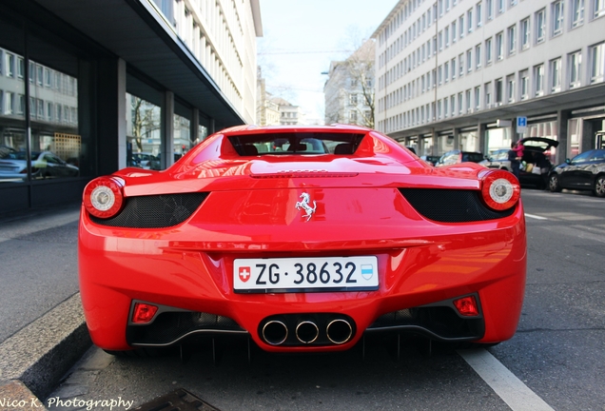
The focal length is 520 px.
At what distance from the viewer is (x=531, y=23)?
32406 mm

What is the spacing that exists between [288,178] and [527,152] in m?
18.9

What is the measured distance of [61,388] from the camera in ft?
8.34

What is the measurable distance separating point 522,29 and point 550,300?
3456 centimetres

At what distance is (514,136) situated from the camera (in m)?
34.9

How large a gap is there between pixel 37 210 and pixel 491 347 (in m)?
8.18

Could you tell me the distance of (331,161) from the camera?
2.58 m

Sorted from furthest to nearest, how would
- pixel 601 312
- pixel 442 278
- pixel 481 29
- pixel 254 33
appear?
pixel 254 33, pixel 481 29, pixel 601 312, pixel 442 278

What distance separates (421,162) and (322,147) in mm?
1116

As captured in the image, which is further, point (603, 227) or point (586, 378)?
point (603, 227)

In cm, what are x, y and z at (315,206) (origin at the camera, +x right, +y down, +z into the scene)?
(5, 1, 215)

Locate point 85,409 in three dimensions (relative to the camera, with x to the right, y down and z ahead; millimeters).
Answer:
(-953, 895, 2289)

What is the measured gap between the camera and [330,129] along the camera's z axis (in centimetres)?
342

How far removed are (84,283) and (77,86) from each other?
34.2 feet

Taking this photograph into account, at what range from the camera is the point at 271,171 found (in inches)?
91.0

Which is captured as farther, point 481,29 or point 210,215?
point 481,29

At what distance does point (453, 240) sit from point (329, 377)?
3.11 ft

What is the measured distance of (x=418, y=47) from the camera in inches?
2272

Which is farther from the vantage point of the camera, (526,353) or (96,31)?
(96,31)

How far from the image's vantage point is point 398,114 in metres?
65.6

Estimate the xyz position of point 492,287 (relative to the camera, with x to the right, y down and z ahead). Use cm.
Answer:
(82, 35, 224)

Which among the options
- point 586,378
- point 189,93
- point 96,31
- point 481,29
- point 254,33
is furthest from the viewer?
point 254,33

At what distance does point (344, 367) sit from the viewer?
2.69 meters
